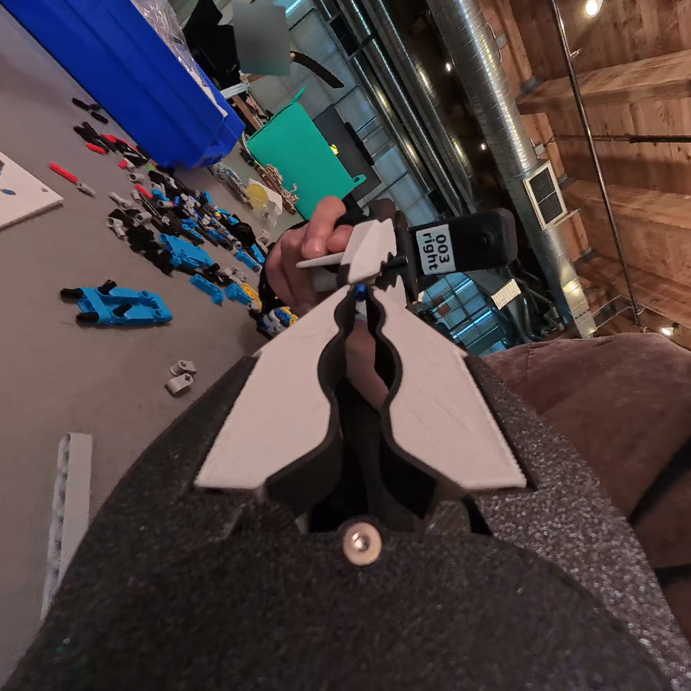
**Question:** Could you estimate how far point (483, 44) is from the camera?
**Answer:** I'd say 279.2 cm.

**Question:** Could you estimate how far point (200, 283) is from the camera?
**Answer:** I'd say 31.7 cm.

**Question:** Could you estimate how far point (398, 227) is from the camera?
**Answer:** I'd say 24.4 cm.

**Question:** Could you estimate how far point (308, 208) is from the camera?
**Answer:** I'd say 140.9 cm.

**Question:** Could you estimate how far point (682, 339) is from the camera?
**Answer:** I'd say 356.0 cm.

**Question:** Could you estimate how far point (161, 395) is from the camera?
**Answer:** I'd say 20.9 cm.

